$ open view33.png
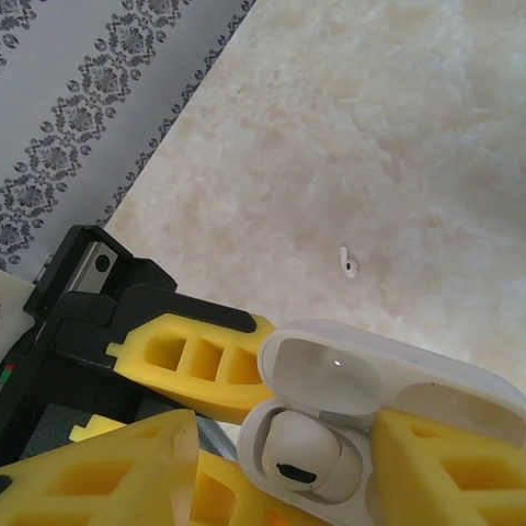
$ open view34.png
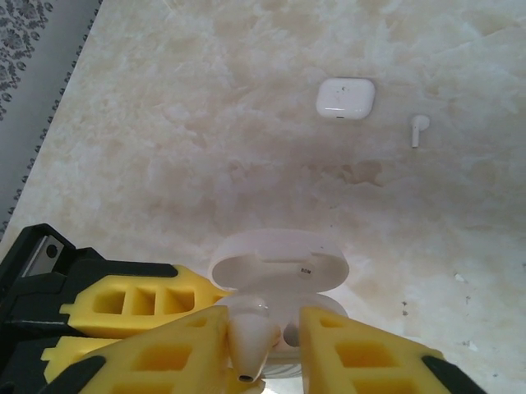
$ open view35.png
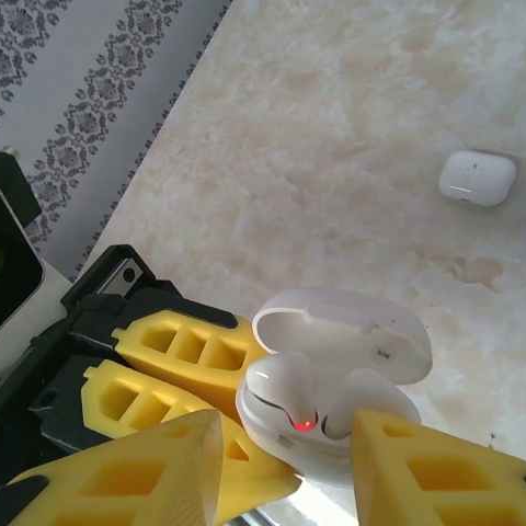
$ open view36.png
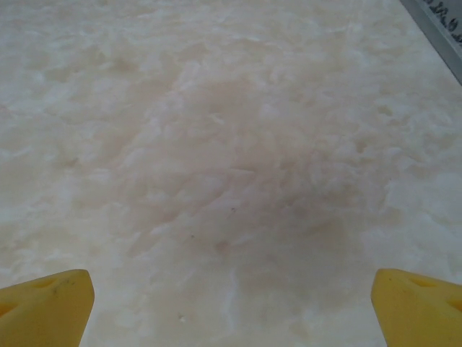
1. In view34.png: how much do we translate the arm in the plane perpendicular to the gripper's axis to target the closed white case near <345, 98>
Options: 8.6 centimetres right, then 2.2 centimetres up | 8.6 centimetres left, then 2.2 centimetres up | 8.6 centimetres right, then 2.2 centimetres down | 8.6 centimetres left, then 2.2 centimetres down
8.6 centimetres right, then 2.2 centimetres up
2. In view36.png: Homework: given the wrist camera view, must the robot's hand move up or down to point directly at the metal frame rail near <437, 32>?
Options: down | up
up
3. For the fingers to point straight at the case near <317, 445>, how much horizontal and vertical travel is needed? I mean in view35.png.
0.7 centimetres right, then 0.8 centimetres down
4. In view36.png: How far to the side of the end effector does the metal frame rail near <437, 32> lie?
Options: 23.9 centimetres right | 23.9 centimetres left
23.9 centimetres right
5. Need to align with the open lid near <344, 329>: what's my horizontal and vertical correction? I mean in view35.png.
1.4 centimetres right, then 1.4 centimetres up
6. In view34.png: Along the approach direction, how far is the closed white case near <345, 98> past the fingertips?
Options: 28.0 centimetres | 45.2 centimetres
28.0 centimetres
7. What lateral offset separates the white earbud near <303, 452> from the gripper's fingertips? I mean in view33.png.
0.3 centimetres right
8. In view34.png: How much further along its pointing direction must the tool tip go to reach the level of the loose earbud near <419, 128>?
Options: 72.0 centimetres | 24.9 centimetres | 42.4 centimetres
24.9 centimetres
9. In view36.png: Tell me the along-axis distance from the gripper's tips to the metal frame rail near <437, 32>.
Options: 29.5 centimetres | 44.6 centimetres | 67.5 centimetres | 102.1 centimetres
29.5 centimetres
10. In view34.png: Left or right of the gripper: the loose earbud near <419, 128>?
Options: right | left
right
